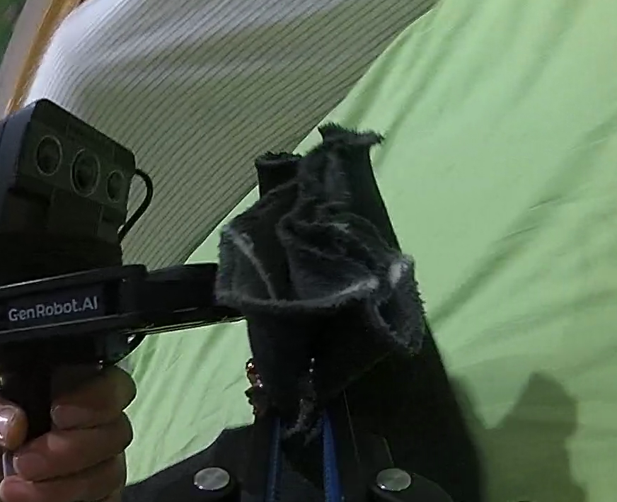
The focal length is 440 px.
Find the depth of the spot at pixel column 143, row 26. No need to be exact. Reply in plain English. The distance from the camera to the spot at pixel column 143, row 26 comes out to 424 millimeters.
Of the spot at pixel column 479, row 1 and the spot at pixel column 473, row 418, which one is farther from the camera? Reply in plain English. In this photo, of the spot at pixel column 473, row 418 and the spot at pixel column 479, row 1, the more distant one is the spot at pixel column 479, row 1.
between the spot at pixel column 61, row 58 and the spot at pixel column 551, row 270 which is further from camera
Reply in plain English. Of the spot at pixel column 61, row 58 and the spot at pixel column 551, row 270, the more distant from the viewpoint is the spot at pixel column 61, row 58.
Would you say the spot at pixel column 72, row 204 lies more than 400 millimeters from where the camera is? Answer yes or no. No.
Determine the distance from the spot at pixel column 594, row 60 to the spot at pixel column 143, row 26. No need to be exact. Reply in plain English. The spot at pixel column 143, row 26 lies at a distance from the spot at pixel column 594, row 60 of about 442 millimeters.
